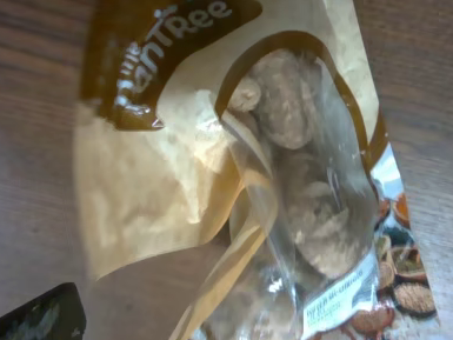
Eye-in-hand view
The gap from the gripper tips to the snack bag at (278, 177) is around 0.049 meters.
